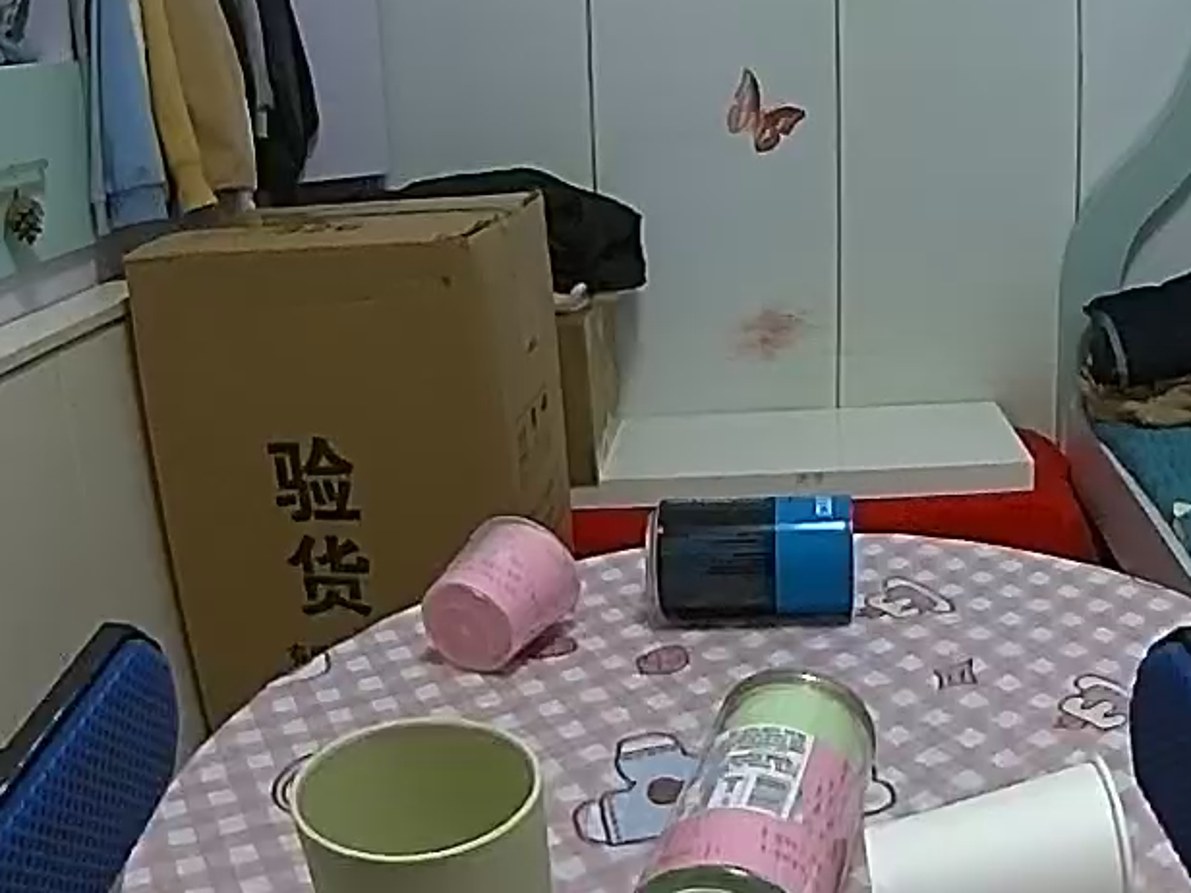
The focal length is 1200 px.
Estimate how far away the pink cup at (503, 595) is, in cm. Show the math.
True span ≈ 8.9 cm
Endpoints: (449, 661), (553, 536)
Apparent span = sqrt((553 - 449)^2 + (661 - 536)^2) = 163 px
Distance from the camera = focal length * true span / apparent span = 1200 * 8.9 / 163 = 65.5 cm
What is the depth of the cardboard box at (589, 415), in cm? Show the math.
True span ≈ 27.4 cm
Endpoints: (589, 296), (589, 484)
Apparent span = 484 - 296 = 188 px
Distance from the camera = focal length * true span / apparent span = 1200 * 27.4 / 188 = 174.9 cm
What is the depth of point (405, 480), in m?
1.318
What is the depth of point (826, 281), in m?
1.972
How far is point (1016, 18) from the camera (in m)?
1.847
